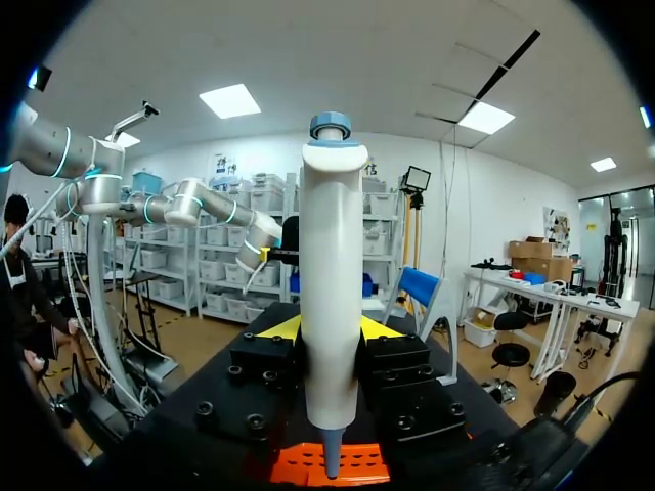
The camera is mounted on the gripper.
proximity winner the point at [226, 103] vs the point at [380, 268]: the point at [226, 103]
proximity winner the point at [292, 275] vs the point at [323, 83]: the point at [323, 83]
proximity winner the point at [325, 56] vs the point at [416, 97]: the point at [325, 56]
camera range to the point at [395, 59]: 4.3 feet
